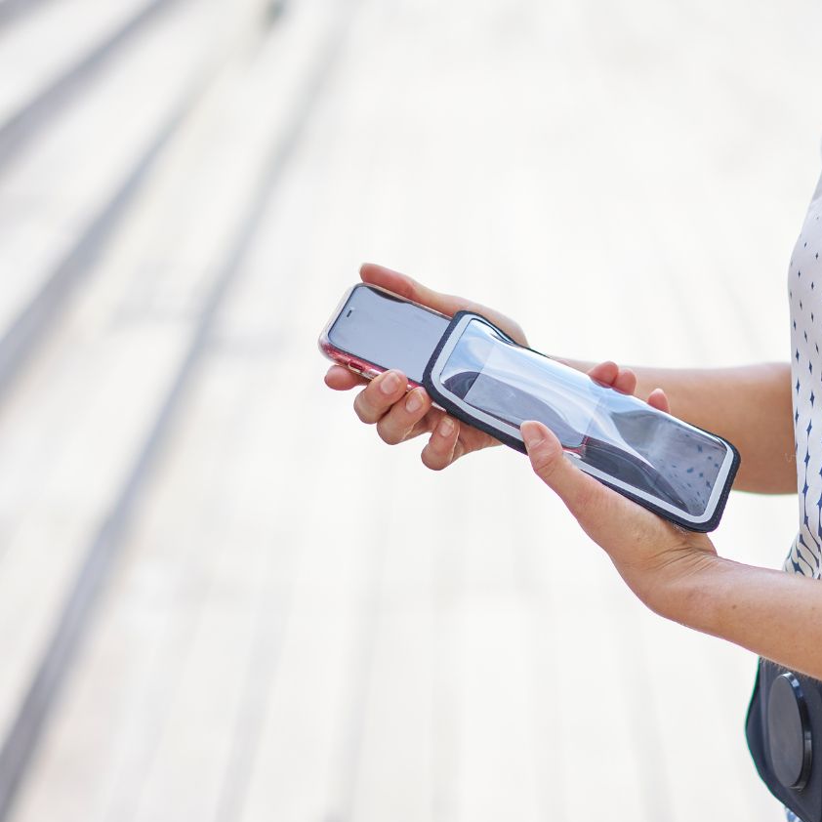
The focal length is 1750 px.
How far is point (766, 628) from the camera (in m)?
0.786
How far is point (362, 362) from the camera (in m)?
0.926
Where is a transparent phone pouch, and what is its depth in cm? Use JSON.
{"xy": [582, 422], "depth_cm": 89.4}
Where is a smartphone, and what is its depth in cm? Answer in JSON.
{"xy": [382, 334], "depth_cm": 93.8}
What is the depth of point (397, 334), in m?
0.940
